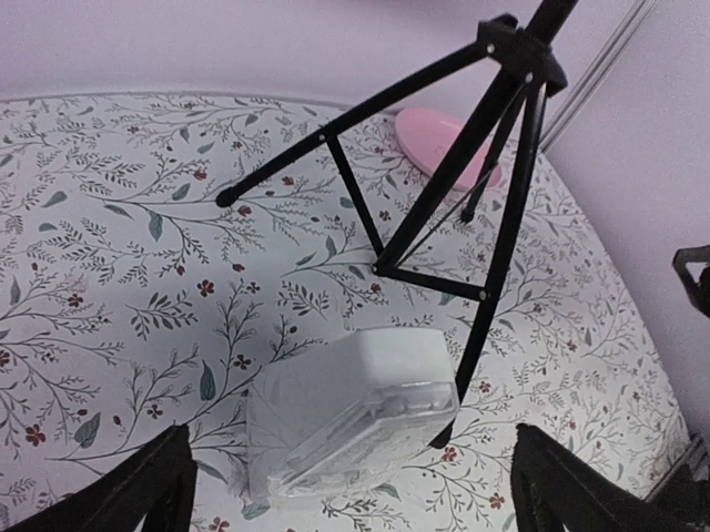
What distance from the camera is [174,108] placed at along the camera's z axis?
1.516 ft

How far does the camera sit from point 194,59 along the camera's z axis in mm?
468

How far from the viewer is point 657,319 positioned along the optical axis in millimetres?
556

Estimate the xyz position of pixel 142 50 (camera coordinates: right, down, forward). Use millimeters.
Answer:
(-299, -302, 427)

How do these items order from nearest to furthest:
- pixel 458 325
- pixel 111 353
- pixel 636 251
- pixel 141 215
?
pixel 111 353 < pixel 141 215 < pixel 458 325 < pixel 636 251

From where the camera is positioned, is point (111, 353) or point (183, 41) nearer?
point (111, 353)

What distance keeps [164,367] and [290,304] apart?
0.432 feet

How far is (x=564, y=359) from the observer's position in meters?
0.434

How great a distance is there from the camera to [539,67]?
0.188m

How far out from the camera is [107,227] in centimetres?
33.1

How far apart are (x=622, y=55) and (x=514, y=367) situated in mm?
711

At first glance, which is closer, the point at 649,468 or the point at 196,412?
the point at 196,412

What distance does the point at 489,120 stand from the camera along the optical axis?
0.794 feet

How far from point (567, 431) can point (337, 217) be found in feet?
1.250

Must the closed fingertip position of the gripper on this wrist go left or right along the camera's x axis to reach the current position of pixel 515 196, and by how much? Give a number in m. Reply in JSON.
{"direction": "right", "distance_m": 0.104}

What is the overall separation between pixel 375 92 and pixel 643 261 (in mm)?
611

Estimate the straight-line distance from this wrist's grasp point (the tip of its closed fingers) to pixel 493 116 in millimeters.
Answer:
234

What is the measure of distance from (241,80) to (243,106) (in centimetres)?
5.7

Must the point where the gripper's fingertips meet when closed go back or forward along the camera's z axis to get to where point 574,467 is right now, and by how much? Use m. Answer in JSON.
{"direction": "back", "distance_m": 0.028}

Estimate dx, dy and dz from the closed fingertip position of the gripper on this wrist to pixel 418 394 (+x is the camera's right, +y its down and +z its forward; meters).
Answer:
(0.025, -0.002, 0.040)

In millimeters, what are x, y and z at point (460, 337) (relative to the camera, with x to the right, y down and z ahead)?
(121, 85, 400)

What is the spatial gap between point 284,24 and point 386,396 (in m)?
0.524

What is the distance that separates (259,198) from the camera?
417mm

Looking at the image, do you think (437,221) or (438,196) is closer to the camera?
(438,196)

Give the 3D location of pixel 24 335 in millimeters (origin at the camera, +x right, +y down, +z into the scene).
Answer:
(-288, 66, 243)

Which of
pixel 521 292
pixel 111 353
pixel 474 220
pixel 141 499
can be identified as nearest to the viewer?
pixel 141 499

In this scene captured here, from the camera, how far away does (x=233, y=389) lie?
29.2 cm
